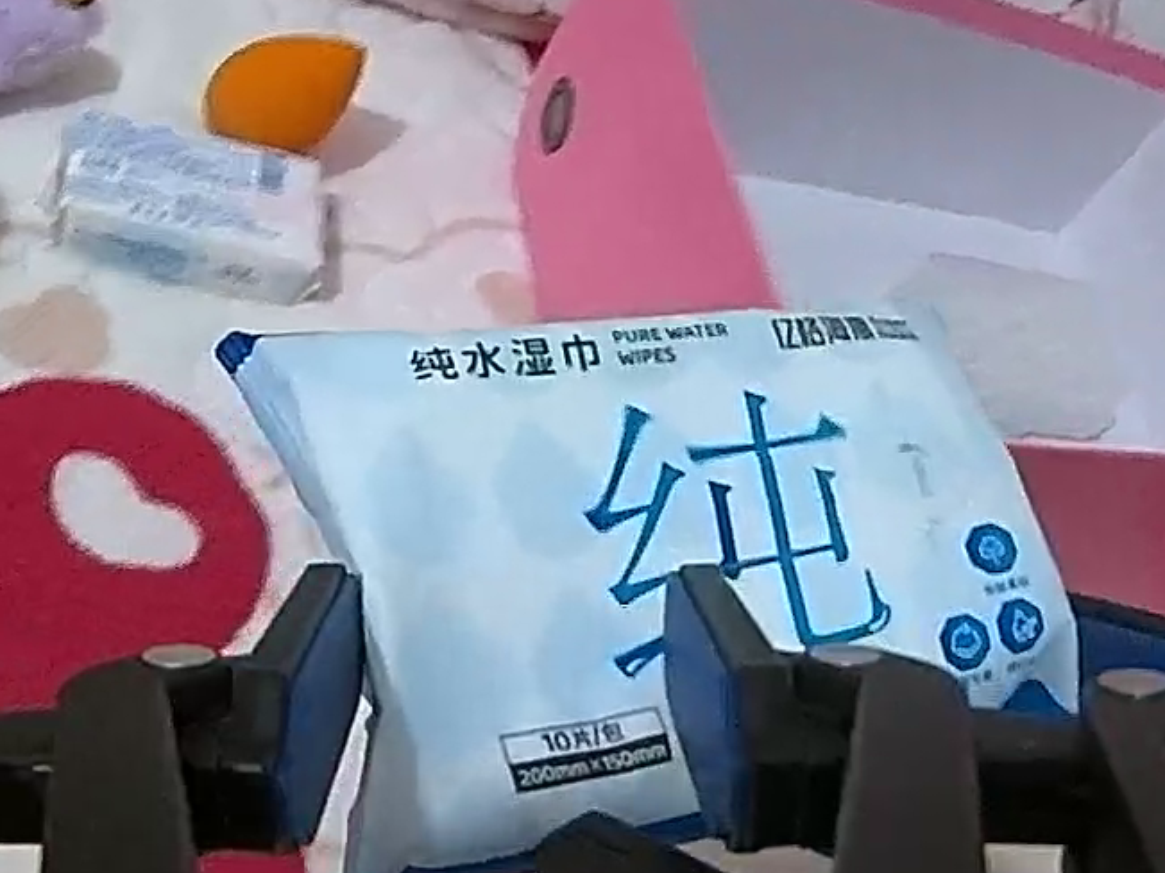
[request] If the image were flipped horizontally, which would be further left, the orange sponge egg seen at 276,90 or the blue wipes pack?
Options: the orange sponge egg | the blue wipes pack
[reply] the blue wipes pack
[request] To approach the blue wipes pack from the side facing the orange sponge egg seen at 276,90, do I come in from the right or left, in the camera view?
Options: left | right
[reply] left
